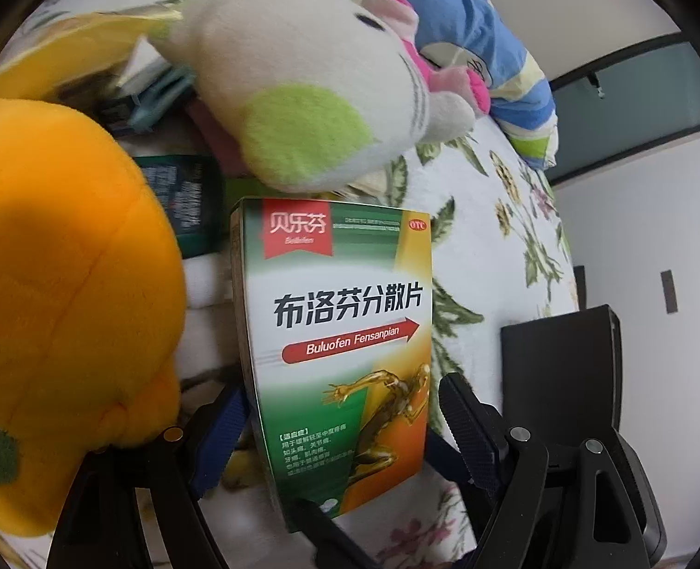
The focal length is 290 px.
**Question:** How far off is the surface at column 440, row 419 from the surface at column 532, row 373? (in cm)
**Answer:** Approx. 11.1 cm

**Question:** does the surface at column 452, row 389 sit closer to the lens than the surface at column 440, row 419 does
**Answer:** Yes

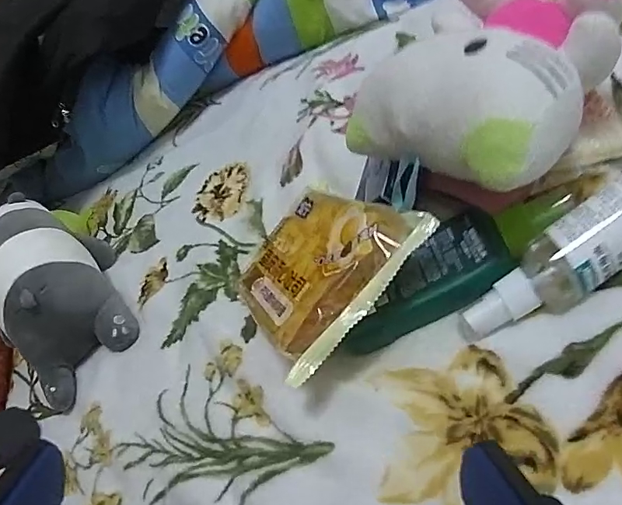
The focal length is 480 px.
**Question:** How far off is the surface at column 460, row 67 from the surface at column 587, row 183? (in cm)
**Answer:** Approx. 10.5 cm

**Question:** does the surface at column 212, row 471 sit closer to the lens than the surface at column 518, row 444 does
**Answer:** No

